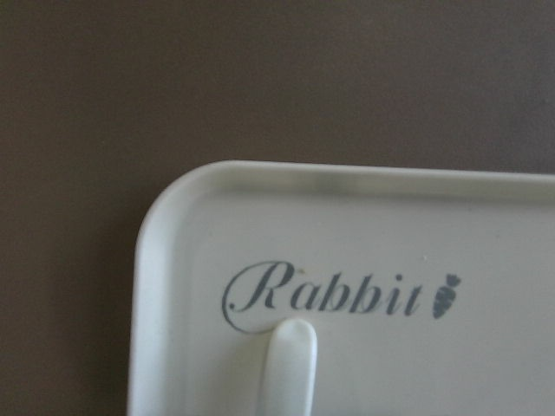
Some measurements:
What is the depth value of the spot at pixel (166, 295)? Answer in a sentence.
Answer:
The range from the camera to the spot at pixel (166, 295) is 14.9 cm.
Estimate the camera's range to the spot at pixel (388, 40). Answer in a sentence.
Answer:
The estimated depth of the spot at pixel (388, 40) from the camera is 15.2 cm.
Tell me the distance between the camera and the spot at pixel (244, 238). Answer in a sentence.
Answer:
Looking through the camera, the spot at pixel (244, 238) is about 15.1 cm away.
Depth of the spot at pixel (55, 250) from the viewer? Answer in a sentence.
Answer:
From where the picture was taken, the spot at pixel (55, 250) is about 15.5 cm away.
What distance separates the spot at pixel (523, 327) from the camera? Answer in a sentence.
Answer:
The camera sees the spot at pixel (523, 327) at a depth of 14.8 cm.
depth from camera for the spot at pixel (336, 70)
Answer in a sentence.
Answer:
The spot at pixel (336, 70) lies at roughly 15.3 cm from the camera.
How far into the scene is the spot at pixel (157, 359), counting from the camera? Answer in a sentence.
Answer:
From the lens, the spot at pixel (157, 359) is about 14.7 cm away.
